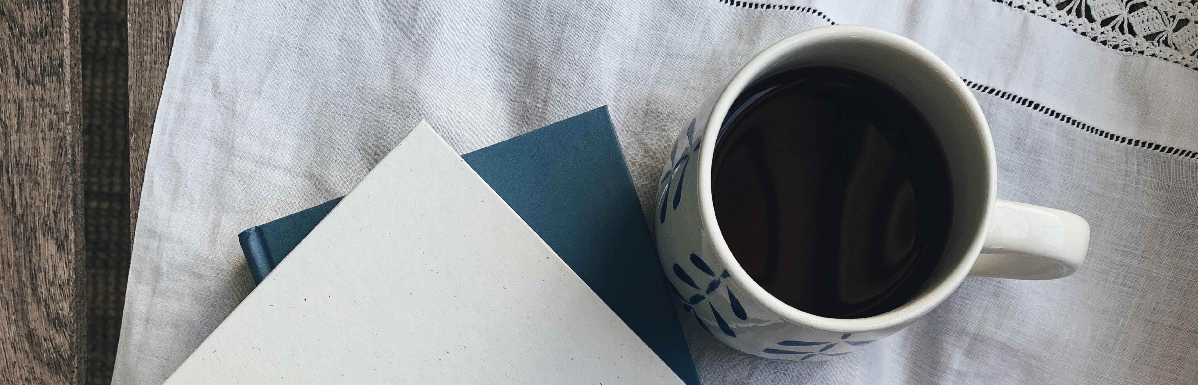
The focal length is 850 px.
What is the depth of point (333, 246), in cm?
28.5
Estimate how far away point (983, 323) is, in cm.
32.5
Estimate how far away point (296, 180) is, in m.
0.320
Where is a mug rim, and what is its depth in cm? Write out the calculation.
Position in the image: (709, 154)
Edge pixels: (791, 37), (891, 326)
Span in the image = √((891 - 791)² + (326 - 37)²) = 306 px
Physical span ≈ 8.0 cm
Depth = focal length × physical span / span in the image = 850 × 8.0 / 306 = 22.2 cm
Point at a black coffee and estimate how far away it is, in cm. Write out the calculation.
Position in the image: (831, 192)
Edge pixels: (760, 82), (901, 302)
Span in the image = √((901 - 760)² + (302 - 82)²) = 261 px
Physical span ≈ 8.3 cm
Depth = focal length × physical span / span in the image = 850 × 8.3 / 261 = 27.0 cm
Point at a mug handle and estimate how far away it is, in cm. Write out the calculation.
Position in the image: (1031, 243)
Edge pixels: (981, 247), (1089, 237)
Span in the image = √((1089 - 981)² + (247 - 237)²) = 108 px
Physical span ≈ 3.1 cm
Depth = focal length × physical span / span in the image = 850 × 3.1 / 108 = 24.4 cm
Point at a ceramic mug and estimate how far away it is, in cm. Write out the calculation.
Position in the image: (966, 241)
Edge pixels: (657, 241), (1081, 219)
Span in the image = √((1081 - 657)² + (241 - 219)²) = 425 px
Physical span ≈ 11.9 cm
Depth = focal length × physical span / span in the image = 850 × 11.9 / 425 = 23.8 cm
